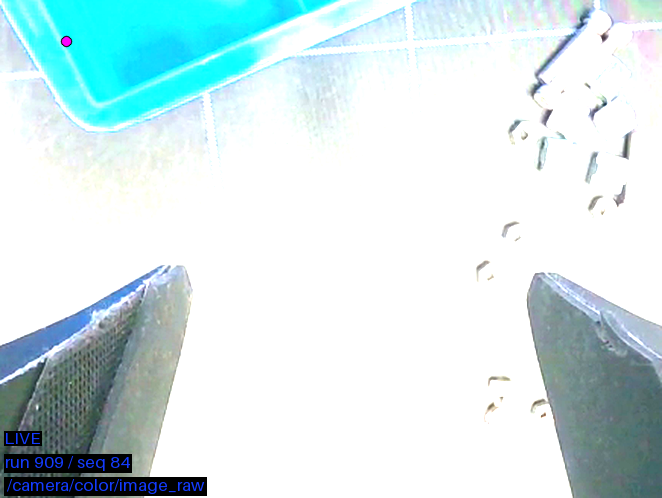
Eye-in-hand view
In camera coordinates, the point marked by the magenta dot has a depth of 7.8 in.
